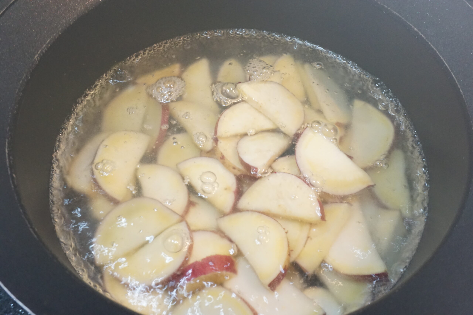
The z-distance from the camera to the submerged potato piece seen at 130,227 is 9.8 in.
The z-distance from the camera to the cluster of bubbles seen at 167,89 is 12.4 in.
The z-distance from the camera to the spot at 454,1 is 10.3 in.
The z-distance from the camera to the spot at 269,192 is 10.2 in.
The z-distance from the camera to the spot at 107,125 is 11.8 in.
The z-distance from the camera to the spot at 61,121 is 11.6 in.
